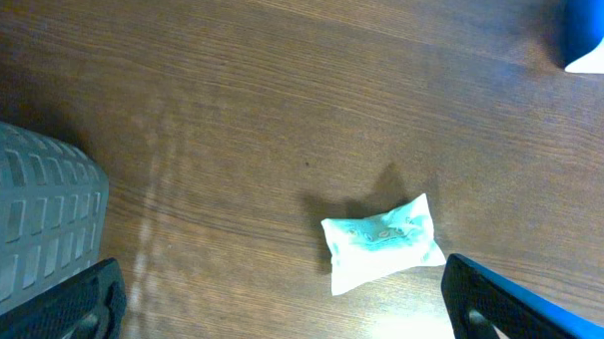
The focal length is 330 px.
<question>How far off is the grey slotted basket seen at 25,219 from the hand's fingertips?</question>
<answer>21.2 centimeters</answer>
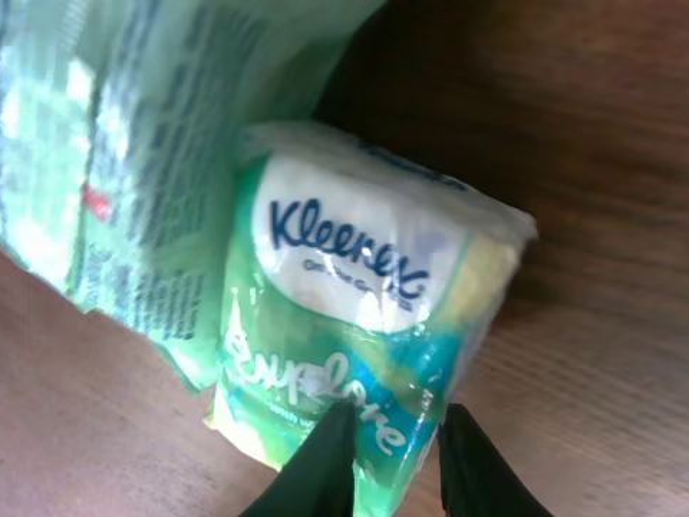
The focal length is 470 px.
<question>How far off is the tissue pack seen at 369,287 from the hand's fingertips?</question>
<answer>3.6 centimeters</answer>
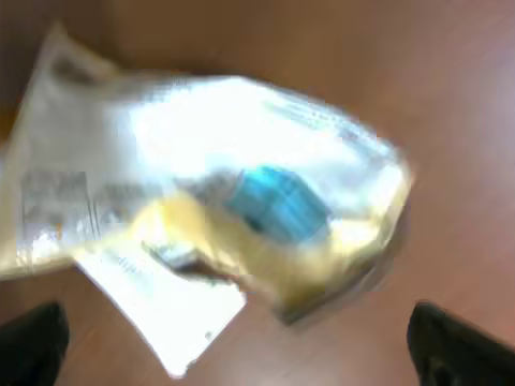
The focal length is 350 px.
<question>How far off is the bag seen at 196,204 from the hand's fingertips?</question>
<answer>8.9 centimeters</answer>
